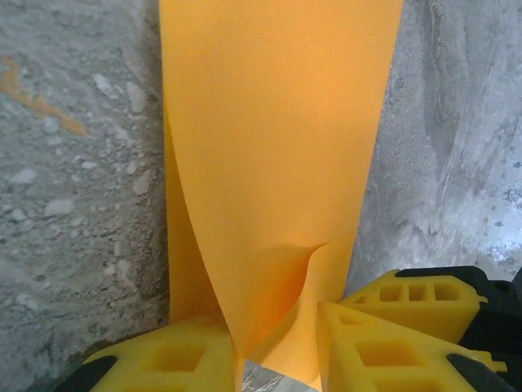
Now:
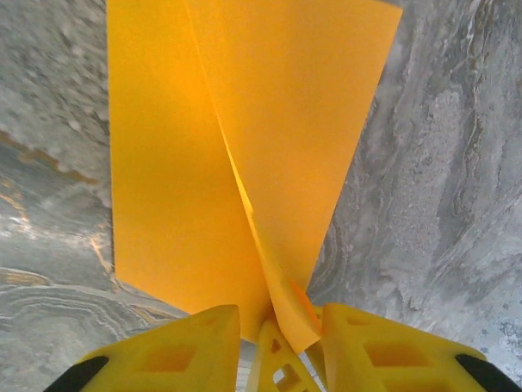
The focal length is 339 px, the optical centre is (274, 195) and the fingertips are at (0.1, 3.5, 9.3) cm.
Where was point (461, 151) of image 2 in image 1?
[428, 53]
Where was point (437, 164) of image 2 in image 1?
[409, 81]
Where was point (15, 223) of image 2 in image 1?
out of view
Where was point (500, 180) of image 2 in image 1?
[470, 64]
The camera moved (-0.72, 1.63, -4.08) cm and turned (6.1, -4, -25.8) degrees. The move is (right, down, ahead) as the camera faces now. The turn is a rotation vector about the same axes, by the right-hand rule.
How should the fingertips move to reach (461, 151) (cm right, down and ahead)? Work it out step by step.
Match in image 1: (428, 53)
Lens distortion: small
Without the rotation = (428, 53) rotated by (-6.1, 4, 25.8) degrees = (492, 174)
Parallax in x = 492 - 461 = 31 px
Pixels from centre = 492 - 274 = 218 px
Depth = (focal length * move right - pixels from centre * move ahead) / parallax = (339 * (-0.72) - 218 * (-4.08)) / 31 = (-244.08 - (-889.44)) / 31 = 645.36 / 31 = 20.8 cm
Right of the camera = (x - centre x) * depth / focal length = (461 - 274) * 20.8 / 339 = 11.5 cm
Down from the camera = (y - centre y) * depth / focal length = (151 - 195) * 20.8 / 339 = -2.7 cm
Offset = (right, down, depth) - fingertips = (11.5, -2.7, 20.8) - (0.1, 3.5, 9.3) = (11.4, -6.2, 11.5) cm
Between the fingers? no
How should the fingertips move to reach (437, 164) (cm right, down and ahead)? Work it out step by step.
Match in image 1: (409, 81)
Lens distortion: small
Without the rotation = (409, 81) rotated by (-6.1, 4, 25.8) degrees = (463, 191)
Parallax in y = 191 - 164 = 27 px
Pixels from centre = 191 - 195 = -4 px
Depth = (focal length * move down - pixels from centre * move ahead) / parallax = (339 * 1.63 - (-4) * (-4.08)) / 27 = (552.57 - 16.32) / 27 = 536.25 / 27 = 19.9 cm
Right of the camera = (x - centre x) * depth / focal length = (437 - 274) * 19.9 / 339 = 9.6 cm
Down from the camera = (y - centre y) * depth / focal length = (164 - 195) * 19.9 / 339 = -1.8 cm
Offset = (right, down, depth) - fingertips = (9.6, -1.8, 19.9) - (0.1, 3.5, 9.3) = (9.5, -5.3, 10.6) cm
Between the fingers? no
